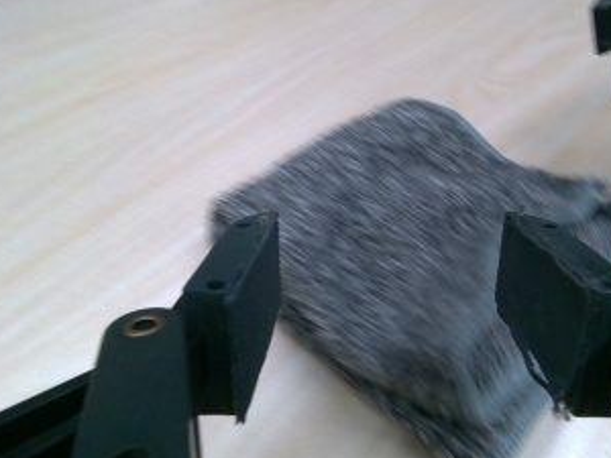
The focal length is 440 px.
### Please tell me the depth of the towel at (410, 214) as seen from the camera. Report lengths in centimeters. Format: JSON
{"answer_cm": 18.9}

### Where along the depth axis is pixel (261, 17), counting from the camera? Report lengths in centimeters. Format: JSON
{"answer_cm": 35.3}

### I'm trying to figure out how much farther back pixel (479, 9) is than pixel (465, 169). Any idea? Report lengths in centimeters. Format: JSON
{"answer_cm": 15.6}

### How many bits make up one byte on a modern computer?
Eight bits

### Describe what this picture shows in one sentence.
A crumpled grey cloth lies on a pale, wood-grained surface, with black gripper fingers in the foreground.

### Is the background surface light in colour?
Yes, it is pale.

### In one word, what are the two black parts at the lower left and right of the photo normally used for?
Gripping

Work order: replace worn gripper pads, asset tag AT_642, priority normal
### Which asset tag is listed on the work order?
AT_642

